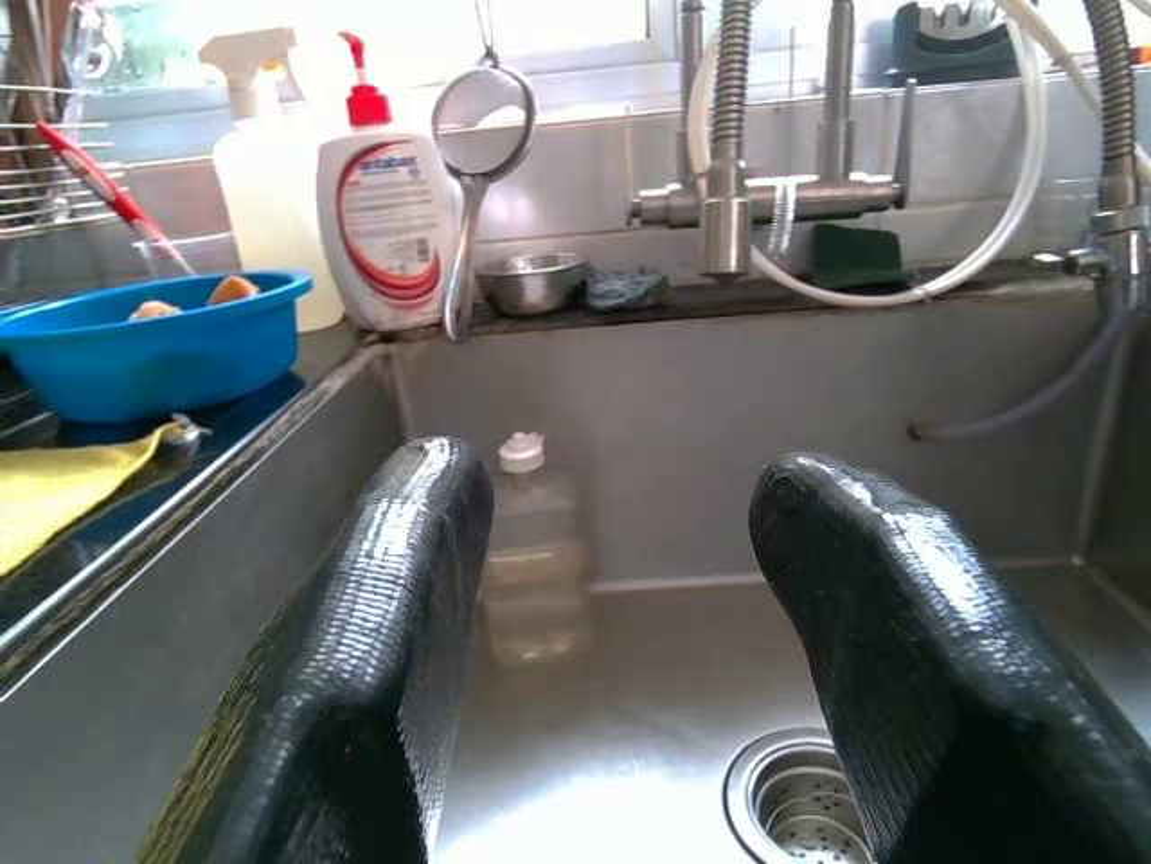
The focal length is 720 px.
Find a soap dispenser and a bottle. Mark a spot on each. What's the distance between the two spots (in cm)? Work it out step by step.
Soap dispenser: at (265, 161), depth ~ 49.3 cm
Bottle: at (389, 220), depth ~ 49.1 cm
Gap across the image ~ 9.6 cm
Depth gap = 49.3 - 49.1 = 0.2 cm
Straight-line distance = sqrt(gap across the image**2 + depth gap**2) = sqrt(9.6**2 + 0.2**2) = 9.6 cm
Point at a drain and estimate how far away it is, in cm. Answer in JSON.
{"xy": [788, 801], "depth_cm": 40.9}
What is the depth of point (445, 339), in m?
0.514
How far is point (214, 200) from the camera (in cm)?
54.0
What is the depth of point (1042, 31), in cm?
42.3
